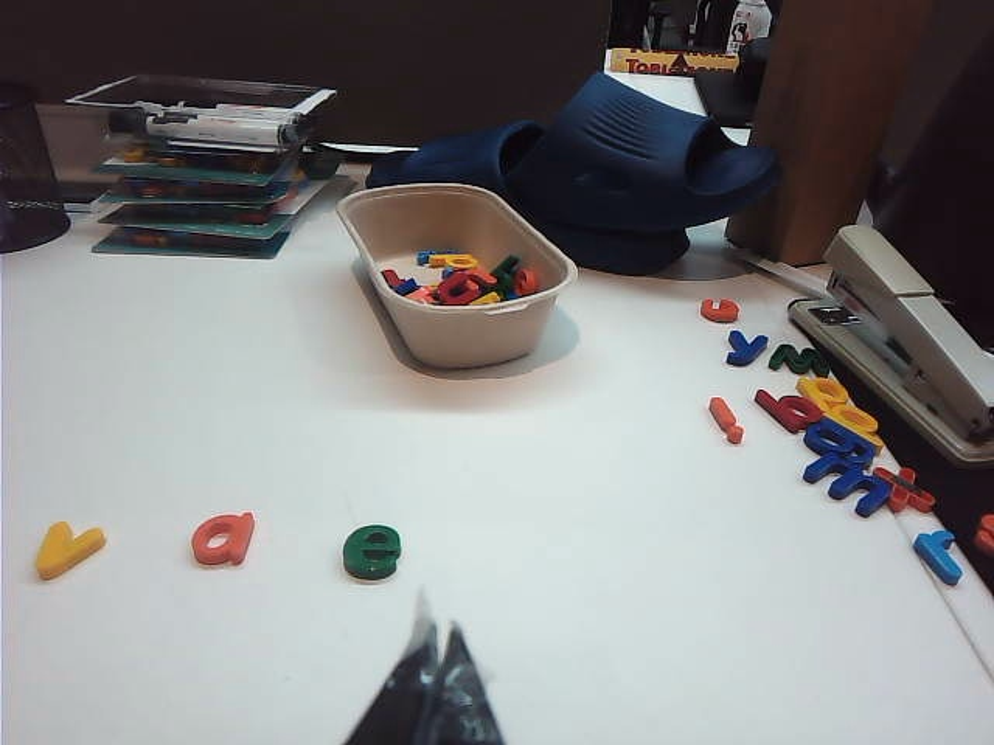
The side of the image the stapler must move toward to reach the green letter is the left.
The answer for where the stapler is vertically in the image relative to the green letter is up.
